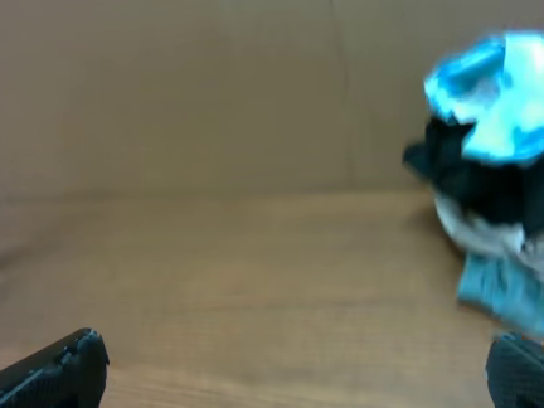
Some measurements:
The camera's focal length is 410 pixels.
Measured from the camera, the closer of the spot at pixel (399,238) and the spot at pixel (467,299) is the spot at pixel (467,299).
For the spot at pixel (336,253) versus the spot at pixel (510,258), the deeper object is the spot at pixel (336,253).
Measured from the camera, the spot at pixel (199,238) sits behind the spot at pixel (393,331) by 24 cm.
